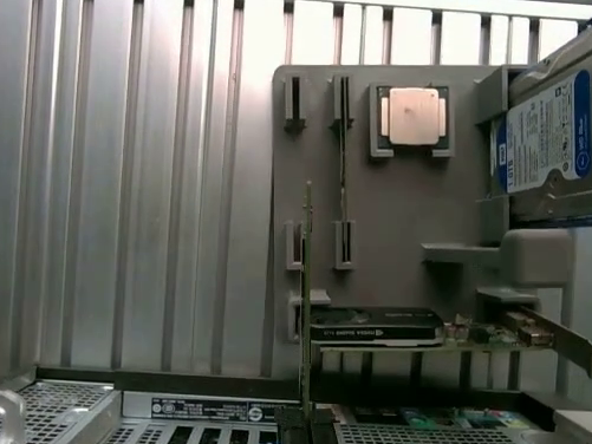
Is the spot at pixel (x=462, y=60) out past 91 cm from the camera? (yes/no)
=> No.
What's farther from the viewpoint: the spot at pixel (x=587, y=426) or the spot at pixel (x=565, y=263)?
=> The spot at pixel (x=587, y=426).
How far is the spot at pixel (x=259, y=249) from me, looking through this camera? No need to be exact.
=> Around 37 cm.
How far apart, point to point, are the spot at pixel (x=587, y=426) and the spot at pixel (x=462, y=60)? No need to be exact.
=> Around 28 cm.
